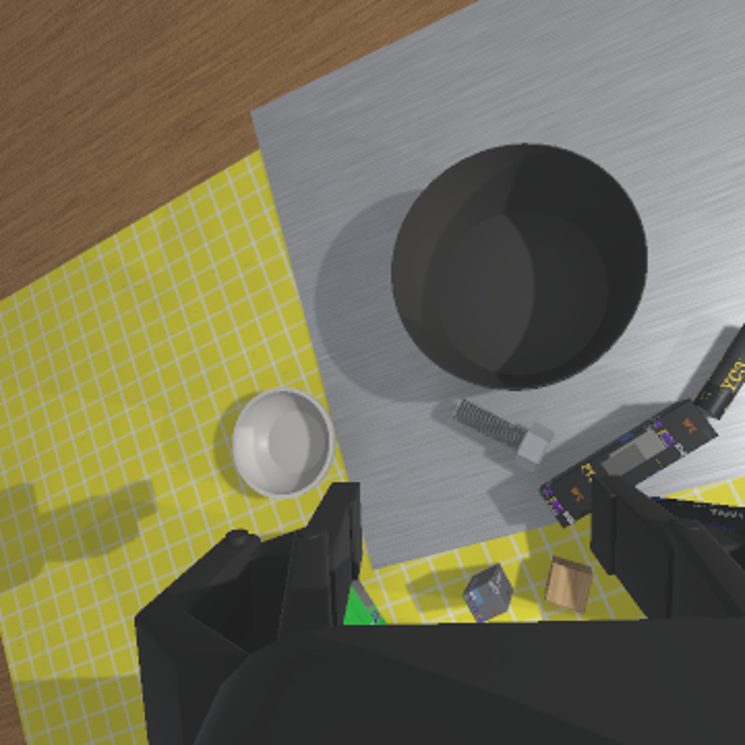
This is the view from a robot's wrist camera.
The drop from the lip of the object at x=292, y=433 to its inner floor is 27mm.
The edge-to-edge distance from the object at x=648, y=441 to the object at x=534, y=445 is 12mm.
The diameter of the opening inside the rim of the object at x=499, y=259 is 167mm.
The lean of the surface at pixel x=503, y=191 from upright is 16°.
